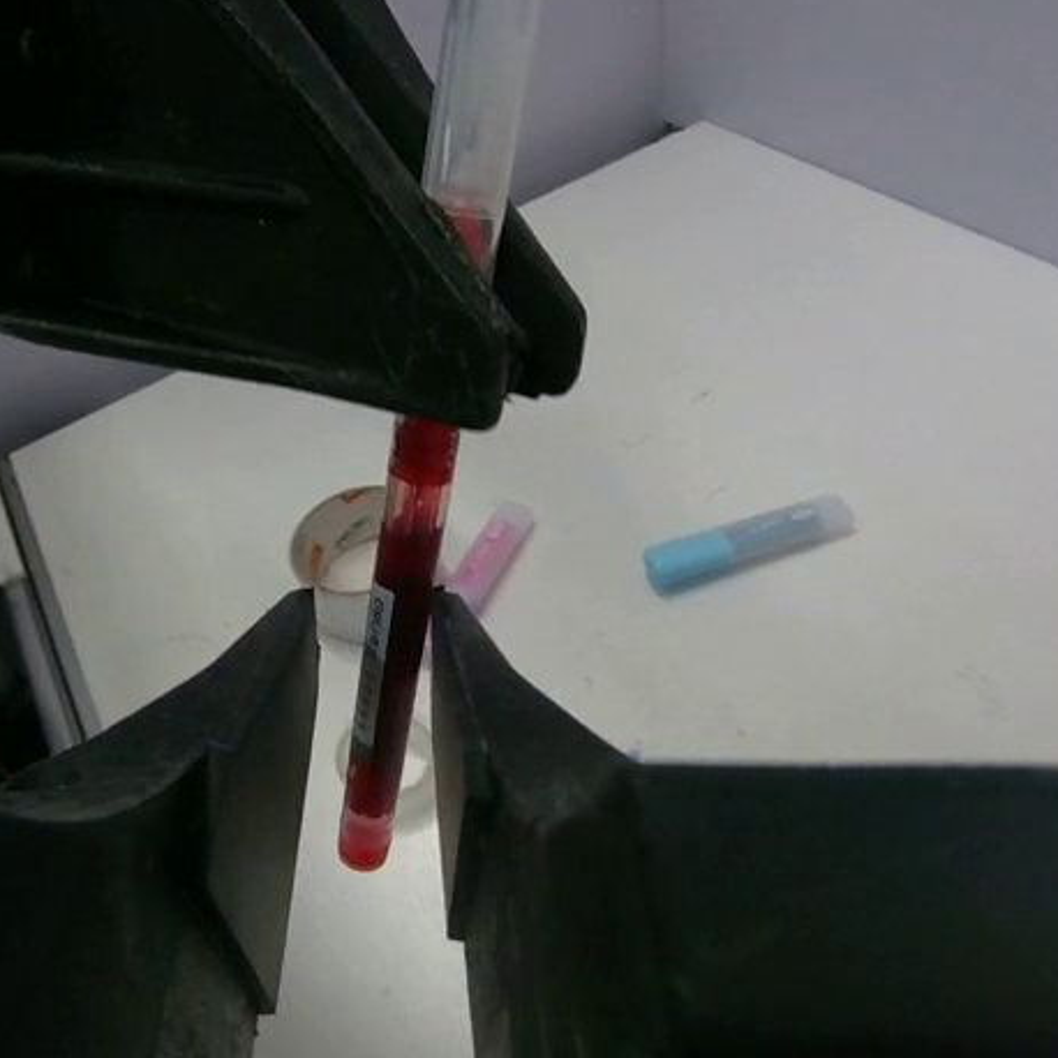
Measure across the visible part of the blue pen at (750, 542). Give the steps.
Actual size ≈ 12.4 cm
Edges: (646, 572), (851, 514)
Apparent size = √((851 - 646)² + (572 - 514)²) = 213 px
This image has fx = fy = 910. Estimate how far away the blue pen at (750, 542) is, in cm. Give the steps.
Depth = focal length × actual size / apparent size = 910 × 12.4 / 213 = 53.0 cm
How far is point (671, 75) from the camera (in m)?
0.86
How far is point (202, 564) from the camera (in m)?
0.59
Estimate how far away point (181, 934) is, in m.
0.07
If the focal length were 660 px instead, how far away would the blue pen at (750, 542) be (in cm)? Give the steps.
Depth = focal length × actual size / apparent size = 660 × 12.4 / 213 = 38.4 cm
